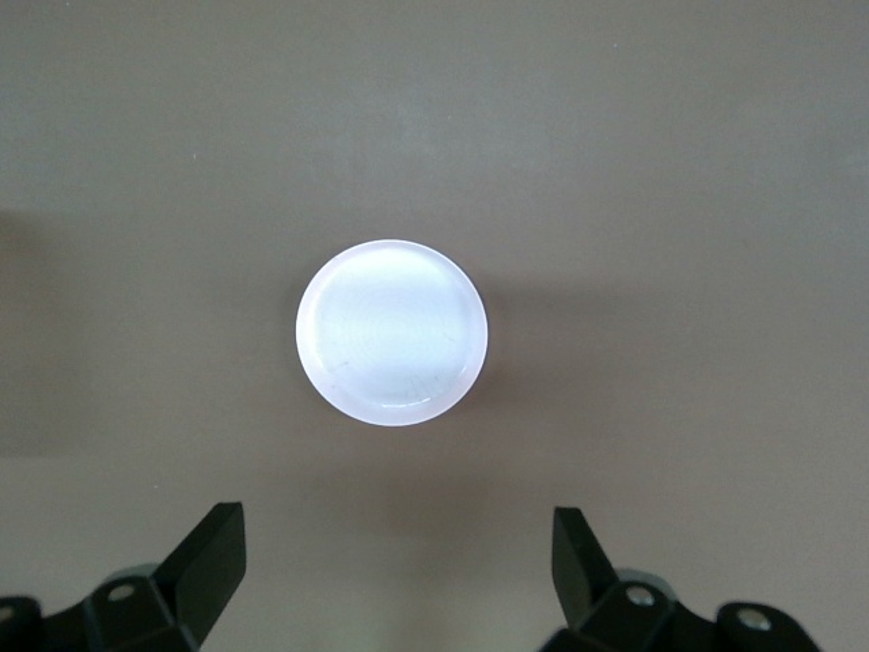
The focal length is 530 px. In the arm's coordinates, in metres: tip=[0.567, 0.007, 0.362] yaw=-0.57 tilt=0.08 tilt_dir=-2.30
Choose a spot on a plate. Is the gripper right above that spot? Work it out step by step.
Plate: pixel (390, 322)
Where the gripper would land: (427, 317)
Offset right in the image ~ -0.036 m
Offset up in the image ~ -0.004 m
Image right, in the arm's axes = (cos(yaw), sin(yaw)) = (cos(-0.57), sin(-0.57)) = (0.842, -0.540)
Image up, in the arm's axes = (-sin(yaw), cos(yaw)) = (0.540, 0.842)
Move = offset right * image right + offset up * image up = -0.036 * (0.842, -0.540) + (-0.004) * (0.540, 0.842) = (-0.032, 0.016) m
New position = tip + move = (0.567, 0.007) + (-0.032, 0.016) = (0.535, 0.023) m
Distance to move = sqrt((-0.032)**2 + 0.016**2) = 0.036 m
Lined up (within 0.02 m)? 0.036 >= 0.02, so no
